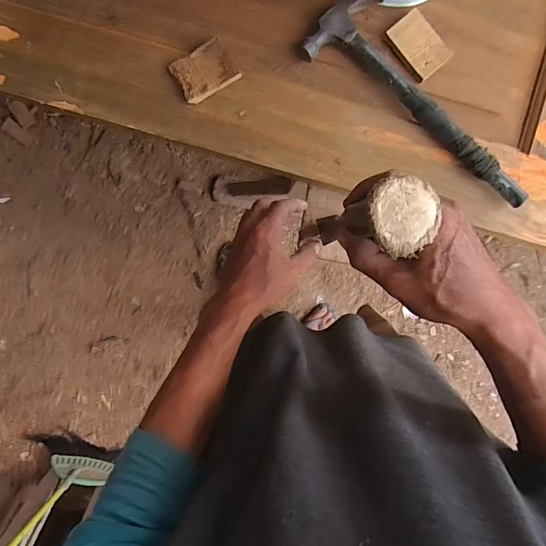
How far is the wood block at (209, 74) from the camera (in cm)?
49.0
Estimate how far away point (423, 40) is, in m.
0.493
